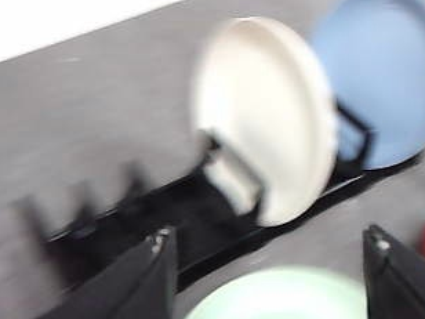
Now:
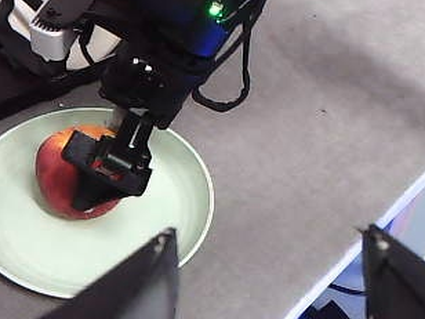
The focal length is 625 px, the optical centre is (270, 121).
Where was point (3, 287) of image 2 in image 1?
out of view
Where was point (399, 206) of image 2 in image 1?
out of view
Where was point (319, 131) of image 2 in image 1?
out of view
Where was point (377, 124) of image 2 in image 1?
out of view
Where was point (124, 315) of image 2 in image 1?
on the gripper
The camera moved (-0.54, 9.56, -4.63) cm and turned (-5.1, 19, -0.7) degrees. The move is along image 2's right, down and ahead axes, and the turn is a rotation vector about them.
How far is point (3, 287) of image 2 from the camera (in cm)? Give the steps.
Match in image 1: out of view, so can't triangulate
Estimated depth ~ 47.5 cm
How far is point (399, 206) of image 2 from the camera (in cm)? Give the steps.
Match in image 1: out of view, so can't triangulate
Estimated depth ~ 65.1 cm
